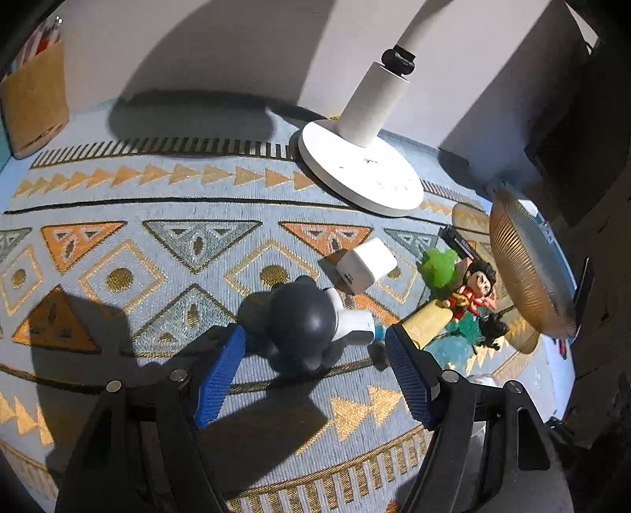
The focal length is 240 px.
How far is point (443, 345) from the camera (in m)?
0.15
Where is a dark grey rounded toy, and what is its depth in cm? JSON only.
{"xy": [299, 320], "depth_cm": 10.6}
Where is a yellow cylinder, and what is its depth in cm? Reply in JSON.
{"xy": [426, 322], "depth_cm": 16.1}
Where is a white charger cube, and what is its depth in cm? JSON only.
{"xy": [364, 266], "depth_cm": 14.9}
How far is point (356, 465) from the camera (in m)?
0.10
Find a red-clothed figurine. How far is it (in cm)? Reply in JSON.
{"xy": [471, 294], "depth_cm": 17.2}
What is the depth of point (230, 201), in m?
0.17
